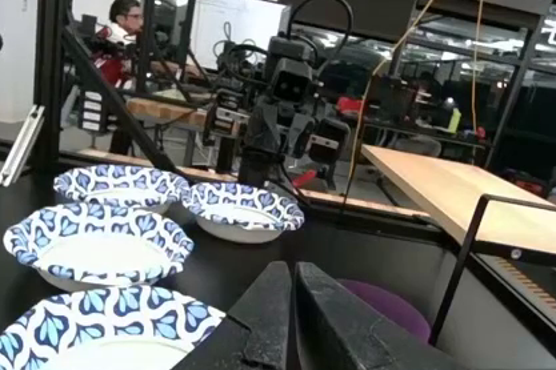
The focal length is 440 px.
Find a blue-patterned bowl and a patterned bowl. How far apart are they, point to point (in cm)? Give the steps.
Blue-patterned bowl: at (99, 332), depth ~ 34.6 cm
Patterned bowl: at (94, 245), depth ~ 50.0 cm
Gap in the image plane ~ 8.6 cm
Depth gap = 50.0 - 34.6 = 15.4 cm
Total distance = sqrt(gap in the image plane**2 + depth gap**2) = sqrt(8.6**2 + 15.4**2) = 17.6 cm
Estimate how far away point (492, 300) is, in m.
0.587
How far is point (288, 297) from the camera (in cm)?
8.5
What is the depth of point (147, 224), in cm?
53.2
